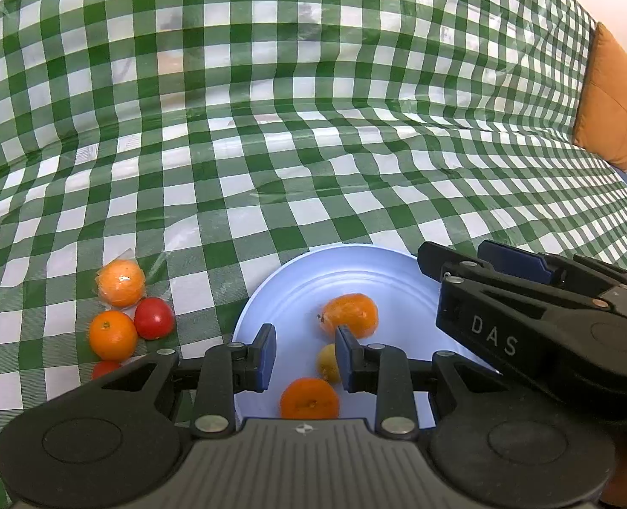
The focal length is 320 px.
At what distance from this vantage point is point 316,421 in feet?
0.199

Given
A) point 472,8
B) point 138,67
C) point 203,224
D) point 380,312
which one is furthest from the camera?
point 472,8

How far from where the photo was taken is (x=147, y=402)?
6.1cm

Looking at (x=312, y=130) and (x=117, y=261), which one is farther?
(x=312, y=130)

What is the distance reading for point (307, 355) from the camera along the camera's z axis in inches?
8.62

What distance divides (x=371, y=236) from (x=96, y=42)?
397 mm

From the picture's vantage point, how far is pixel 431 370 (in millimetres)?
90

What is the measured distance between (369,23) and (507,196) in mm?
319

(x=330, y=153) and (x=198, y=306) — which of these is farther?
(x=330, y=153)

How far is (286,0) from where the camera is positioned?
31.2 cm

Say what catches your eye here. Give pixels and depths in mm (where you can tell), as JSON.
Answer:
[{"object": "orange cushion", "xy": [610, 97]}, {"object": "small yellow fruit", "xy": [327, 364], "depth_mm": 201}, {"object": "red tomato", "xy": [154, 317], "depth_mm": 204}, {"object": "light blue plate", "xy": [303, 280], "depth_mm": 244}]

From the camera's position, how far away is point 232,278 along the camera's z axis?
0.250 m

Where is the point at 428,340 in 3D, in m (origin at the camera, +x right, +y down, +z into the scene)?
(0.094, 0.070, 0.239)

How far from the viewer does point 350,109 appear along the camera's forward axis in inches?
17.33

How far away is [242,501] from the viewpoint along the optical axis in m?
0.038

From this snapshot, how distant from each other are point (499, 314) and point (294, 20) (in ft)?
1.375

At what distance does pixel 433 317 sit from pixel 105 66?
457mm

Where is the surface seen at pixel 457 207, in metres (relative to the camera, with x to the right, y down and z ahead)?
(0.169, -0.055, 0.343)
